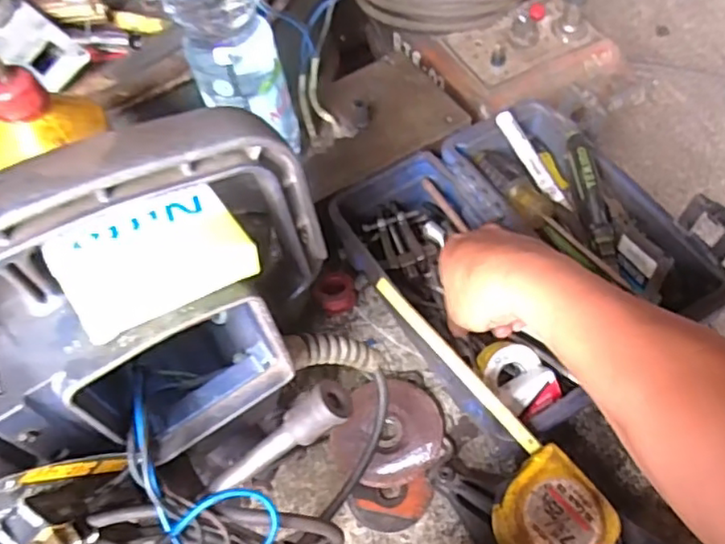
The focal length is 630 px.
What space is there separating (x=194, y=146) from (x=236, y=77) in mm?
232

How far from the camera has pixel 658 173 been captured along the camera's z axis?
3.307 feet

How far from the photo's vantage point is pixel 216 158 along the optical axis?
1.001 feet

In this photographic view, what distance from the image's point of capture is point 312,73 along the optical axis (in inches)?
23.02

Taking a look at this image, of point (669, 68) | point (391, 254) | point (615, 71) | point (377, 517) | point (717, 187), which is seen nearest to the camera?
point (377, 517)

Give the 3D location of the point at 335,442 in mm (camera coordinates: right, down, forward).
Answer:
(-22, 141, 516)

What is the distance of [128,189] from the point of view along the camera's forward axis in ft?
0.96

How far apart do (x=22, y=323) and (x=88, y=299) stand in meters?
0.04

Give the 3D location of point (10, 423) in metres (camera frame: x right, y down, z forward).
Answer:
(-0.147, 0.065, 0.277)

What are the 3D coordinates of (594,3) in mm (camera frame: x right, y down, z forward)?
(456, -521, 1266)

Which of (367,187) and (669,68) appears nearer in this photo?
(367,187)

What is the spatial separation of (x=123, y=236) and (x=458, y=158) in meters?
0.36

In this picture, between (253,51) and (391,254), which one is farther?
(391,254)

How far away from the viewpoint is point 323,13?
572 mm

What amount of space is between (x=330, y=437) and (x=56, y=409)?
0.876ft

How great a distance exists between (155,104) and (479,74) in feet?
1.13

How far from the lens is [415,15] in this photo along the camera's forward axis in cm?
76.9

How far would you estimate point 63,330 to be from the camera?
0.957 ft

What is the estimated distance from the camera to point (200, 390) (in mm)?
367

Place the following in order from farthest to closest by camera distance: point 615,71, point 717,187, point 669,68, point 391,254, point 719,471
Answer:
point 669,68 → point 717,187 → point 615,71 → point 391,254 → point 719,471

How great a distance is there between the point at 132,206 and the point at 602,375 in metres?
0.25

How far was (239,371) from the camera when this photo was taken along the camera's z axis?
1.226ft

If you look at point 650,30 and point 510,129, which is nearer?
point 510,129
